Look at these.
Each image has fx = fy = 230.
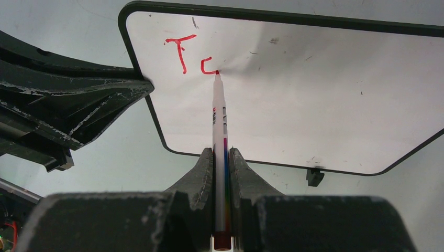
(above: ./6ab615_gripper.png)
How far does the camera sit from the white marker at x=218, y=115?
Looks like 156 millimetres.
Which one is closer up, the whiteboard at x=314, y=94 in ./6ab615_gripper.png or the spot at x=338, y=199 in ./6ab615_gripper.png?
Closer: the spot at x=338, y=199 in ./6ab615_gripper.png
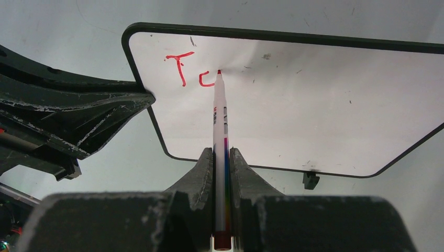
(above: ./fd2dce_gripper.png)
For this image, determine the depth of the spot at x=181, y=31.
Approximately 166 millimetres.
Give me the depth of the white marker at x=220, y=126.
The depth is 149 millimetres.
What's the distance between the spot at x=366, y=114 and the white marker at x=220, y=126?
It comes to 156 millimetres.
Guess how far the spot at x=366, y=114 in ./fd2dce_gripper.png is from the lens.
Close to 216 millimetres.
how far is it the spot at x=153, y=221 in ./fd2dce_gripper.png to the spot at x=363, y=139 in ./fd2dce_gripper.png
The distance is about 273 millimetres.
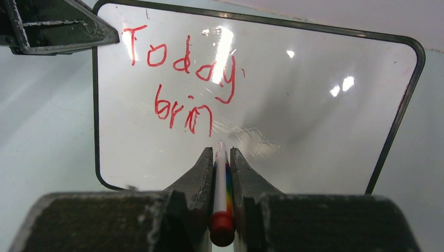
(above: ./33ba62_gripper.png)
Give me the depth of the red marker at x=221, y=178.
The red marker at x=221, y=178 sits about 102 millimetres away.
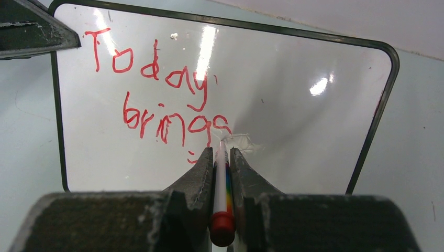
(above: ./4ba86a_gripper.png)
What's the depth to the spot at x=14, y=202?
It's about 272 millimetres away.
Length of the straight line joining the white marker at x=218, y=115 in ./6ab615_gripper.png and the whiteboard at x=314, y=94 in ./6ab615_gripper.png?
Around 98 millimetres.
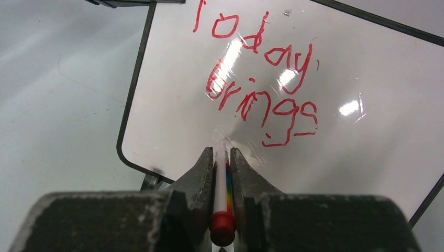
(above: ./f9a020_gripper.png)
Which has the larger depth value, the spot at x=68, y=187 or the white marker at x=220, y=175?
the spot at x=68, y=187
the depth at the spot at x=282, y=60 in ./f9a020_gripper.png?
Close to 194 millimetres.
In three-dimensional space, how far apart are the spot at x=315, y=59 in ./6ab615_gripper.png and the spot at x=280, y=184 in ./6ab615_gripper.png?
Close to 217 millimetres.
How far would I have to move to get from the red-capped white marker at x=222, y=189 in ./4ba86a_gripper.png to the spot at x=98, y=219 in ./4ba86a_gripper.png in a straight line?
Approximately 63 millimetres.
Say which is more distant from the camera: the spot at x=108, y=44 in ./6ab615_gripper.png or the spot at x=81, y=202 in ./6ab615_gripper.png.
The spot at x=108, y=44 in ./6ab615_gripper.png is more distant.
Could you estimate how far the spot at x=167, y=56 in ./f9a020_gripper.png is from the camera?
Roughly 208 millimetres.
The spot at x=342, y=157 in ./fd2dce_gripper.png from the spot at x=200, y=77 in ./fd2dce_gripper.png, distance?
About 209 millimetres, straight-line.
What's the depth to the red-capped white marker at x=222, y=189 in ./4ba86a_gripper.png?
92 millimetres from the camera.
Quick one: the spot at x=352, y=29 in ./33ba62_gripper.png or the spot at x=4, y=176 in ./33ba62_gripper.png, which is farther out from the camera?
The spot at x=4, y=176 in ./33ba62_gripper.png.
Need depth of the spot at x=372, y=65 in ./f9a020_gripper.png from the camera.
About 184 millimetres.
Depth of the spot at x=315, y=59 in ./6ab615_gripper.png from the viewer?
Roughly 169 millimetres from the viewpoint.
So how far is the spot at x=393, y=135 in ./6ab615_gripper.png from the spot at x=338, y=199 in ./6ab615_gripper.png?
It comes to 257 millimetres.
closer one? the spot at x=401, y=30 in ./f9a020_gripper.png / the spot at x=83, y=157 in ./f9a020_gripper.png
The spot at x=401, y=30 in ./f9a020_gripper.png is nearer the lens.
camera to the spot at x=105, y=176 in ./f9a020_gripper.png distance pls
Its depth is about 251 millimetres.
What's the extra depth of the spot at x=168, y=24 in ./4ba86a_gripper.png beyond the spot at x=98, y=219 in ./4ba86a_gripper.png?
By about 156 millimetres.
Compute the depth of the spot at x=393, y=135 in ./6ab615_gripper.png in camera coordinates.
Maybe 235 millimetres.
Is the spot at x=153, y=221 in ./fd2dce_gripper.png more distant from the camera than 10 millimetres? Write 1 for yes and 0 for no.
1
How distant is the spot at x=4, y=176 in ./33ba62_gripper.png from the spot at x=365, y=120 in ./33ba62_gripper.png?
They're about 445 millimetres apart.
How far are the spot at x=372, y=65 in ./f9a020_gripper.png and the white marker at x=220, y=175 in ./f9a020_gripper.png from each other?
Roughly 163 millimetres in a straight line.
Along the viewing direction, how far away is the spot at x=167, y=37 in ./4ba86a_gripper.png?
Its depth is about 191 millimetres.
